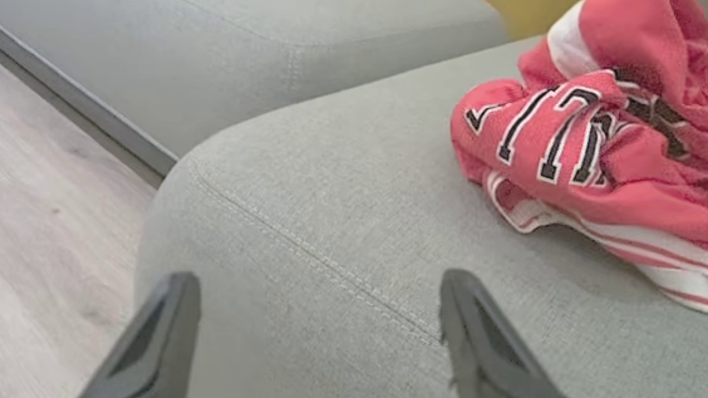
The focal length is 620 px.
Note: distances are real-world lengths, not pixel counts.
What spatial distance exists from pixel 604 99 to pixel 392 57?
0.518 m

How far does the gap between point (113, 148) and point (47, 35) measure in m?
0.232

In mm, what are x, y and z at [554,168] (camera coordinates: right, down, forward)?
(113, -17, 351)

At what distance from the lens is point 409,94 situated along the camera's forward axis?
1.907 ft

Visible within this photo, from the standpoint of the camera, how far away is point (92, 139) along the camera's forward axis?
44.02 inches

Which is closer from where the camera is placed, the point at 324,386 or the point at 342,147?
the point at 324,386

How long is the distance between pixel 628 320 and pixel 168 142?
0.713m

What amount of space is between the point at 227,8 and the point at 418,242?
546mm

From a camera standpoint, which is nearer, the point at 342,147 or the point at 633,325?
the point at 633,325

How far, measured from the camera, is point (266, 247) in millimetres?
414

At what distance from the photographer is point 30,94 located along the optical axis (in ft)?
4.034

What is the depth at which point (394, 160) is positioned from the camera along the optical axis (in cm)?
46.5

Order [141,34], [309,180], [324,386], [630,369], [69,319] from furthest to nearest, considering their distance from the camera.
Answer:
1. [141,34]
2. [69,319]
3. [309,180]
4. [324,386]
5. [630,369]

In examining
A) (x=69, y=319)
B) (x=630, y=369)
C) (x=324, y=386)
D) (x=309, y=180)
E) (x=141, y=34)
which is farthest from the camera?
(x=141, y=34)

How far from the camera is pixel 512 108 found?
0.385m

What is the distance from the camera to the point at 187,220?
1.501 ft

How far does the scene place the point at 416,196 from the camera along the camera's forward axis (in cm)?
42.9

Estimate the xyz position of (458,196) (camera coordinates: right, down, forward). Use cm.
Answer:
(7.2, -0.2, 43.1)

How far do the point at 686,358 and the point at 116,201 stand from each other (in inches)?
33.41

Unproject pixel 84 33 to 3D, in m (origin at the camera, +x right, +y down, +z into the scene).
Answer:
(-0.447, -0.276, 1.005)

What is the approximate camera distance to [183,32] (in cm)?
83.5

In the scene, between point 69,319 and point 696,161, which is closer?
point 696,161

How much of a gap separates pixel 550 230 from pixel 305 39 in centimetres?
46.1
